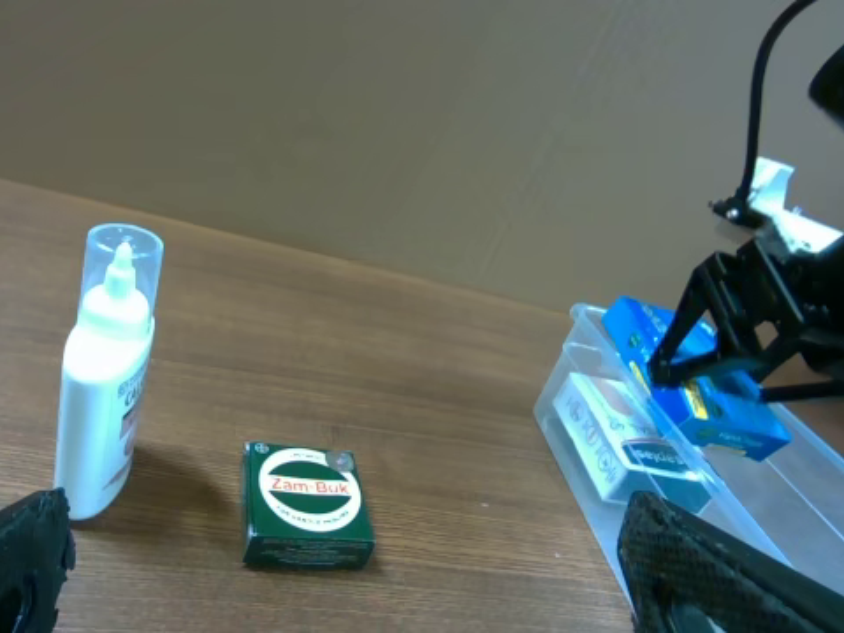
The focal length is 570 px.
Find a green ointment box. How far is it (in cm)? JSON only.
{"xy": [310, 533], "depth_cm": 27.8}
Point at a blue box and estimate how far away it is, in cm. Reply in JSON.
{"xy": [713, 407], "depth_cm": 35.9}
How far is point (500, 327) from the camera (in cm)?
60.8
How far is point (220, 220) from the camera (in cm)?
60.8
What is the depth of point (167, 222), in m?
0.59
